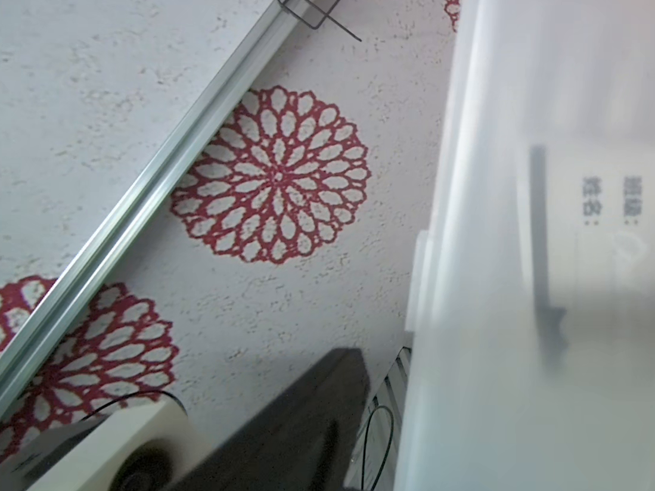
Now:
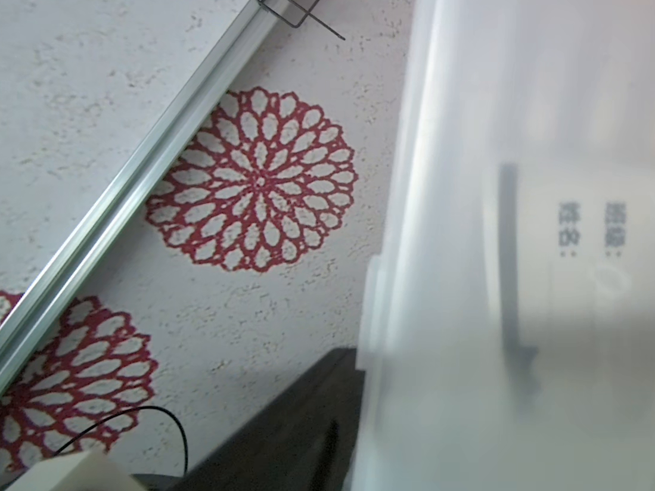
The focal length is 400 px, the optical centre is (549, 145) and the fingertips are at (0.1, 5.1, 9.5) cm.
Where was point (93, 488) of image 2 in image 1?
[169, 433]
